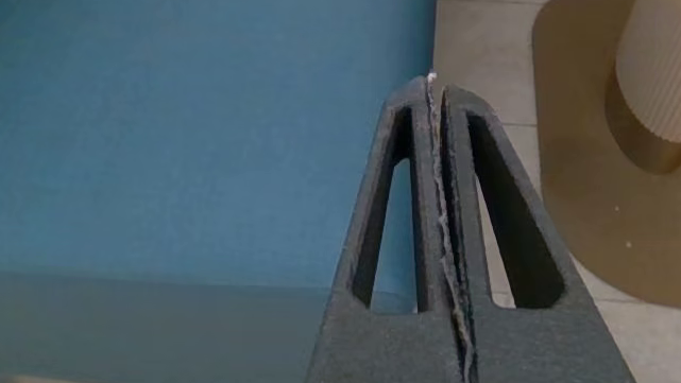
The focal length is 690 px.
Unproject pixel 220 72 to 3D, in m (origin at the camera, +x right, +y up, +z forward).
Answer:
(-0.114, 0.115, 0.665)

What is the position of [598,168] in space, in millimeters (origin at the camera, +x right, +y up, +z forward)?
(432, 39, 1135)

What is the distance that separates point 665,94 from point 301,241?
2.285ft

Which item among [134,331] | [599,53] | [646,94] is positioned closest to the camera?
[134,331]

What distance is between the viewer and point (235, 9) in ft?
2.342

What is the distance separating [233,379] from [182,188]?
11.38 inches

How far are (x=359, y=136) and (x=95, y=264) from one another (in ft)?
0.793

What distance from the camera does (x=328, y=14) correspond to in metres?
0.696

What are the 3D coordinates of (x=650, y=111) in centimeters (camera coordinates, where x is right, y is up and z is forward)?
(48.2, 12.3, 104.2)

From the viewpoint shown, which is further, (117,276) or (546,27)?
(546,27)

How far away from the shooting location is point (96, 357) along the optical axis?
30.30 inches

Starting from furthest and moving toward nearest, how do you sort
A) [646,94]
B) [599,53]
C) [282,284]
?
1. [599,53]
2. [646,94]
3. [282,284]

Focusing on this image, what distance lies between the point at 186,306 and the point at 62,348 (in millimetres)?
231

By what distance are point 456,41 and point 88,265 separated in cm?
94.5

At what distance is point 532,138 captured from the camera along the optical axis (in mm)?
1187

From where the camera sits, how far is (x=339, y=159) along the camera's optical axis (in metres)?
0.597

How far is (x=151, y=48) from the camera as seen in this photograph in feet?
2.268

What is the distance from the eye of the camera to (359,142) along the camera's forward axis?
1.990 feet

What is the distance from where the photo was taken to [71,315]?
0.651 metres

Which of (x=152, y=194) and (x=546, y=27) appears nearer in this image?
(x=152, y=194)

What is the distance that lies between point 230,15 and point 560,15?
2.788 ft

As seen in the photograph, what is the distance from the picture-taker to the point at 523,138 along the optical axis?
1191 mm

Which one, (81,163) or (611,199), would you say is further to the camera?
(611,199)
